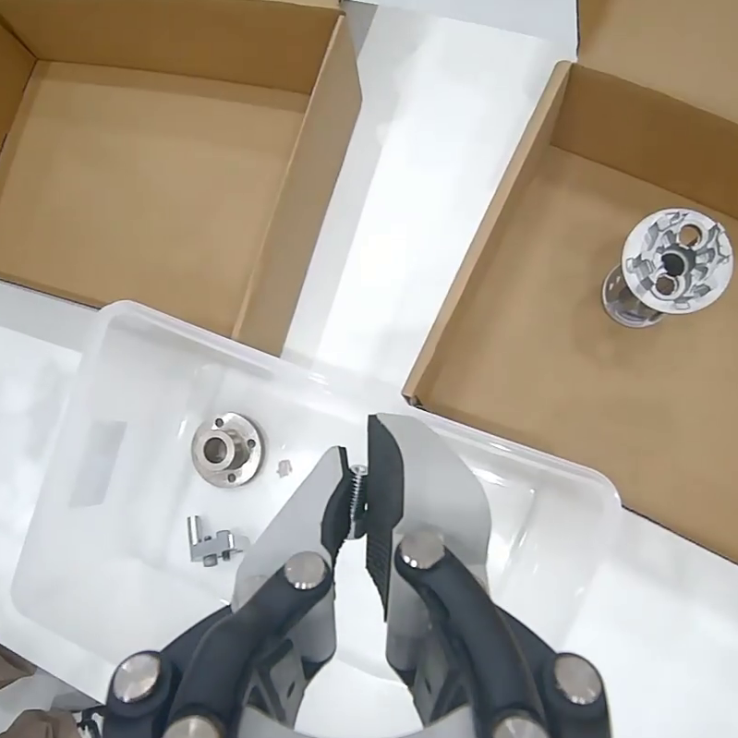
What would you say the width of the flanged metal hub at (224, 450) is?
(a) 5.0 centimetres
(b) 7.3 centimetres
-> (a) 5.0 centimetres
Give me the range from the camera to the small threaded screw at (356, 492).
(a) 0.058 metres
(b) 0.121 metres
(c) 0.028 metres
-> (b) 0.121 metres
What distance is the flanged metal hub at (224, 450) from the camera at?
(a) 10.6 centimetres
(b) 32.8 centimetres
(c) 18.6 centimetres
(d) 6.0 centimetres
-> (b) 32.8 centimetres
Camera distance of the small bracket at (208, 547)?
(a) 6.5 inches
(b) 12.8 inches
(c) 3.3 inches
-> (b) 12.8 inches
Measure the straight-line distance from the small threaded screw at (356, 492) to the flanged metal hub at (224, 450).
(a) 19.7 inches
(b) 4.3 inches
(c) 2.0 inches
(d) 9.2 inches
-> (d) 9.2 inches
